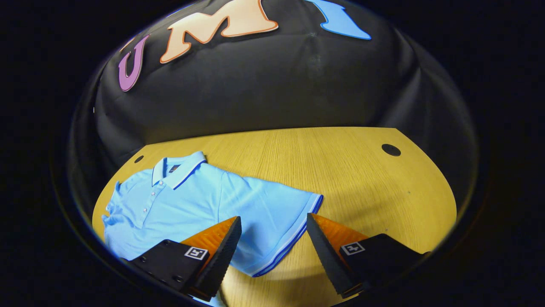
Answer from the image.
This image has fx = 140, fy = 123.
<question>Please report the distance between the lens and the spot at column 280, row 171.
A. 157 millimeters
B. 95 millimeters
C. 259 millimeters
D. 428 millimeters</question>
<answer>C. 259 millimeters</answer>
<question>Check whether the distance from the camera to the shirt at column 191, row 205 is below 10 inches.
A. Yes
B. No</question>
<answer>A. Yes</answer>
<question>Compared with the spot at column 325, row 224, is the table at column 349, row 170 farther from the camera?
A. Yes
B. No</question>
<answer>A. Yes</answer>
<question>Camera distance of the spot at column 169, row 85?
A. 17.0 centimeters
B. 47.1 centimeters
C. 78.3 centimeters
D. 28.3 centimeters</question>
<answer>D. 28.3 centimeters</answer>
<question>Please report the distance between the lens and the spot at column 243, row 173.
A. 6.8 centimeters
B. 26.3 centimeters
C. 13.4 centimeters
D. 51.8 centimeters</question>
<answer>B. 26.3 centimeters</answer>
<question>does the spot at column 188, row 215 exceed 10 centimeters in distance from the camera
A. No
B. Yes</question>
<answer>B. Yes</answer>
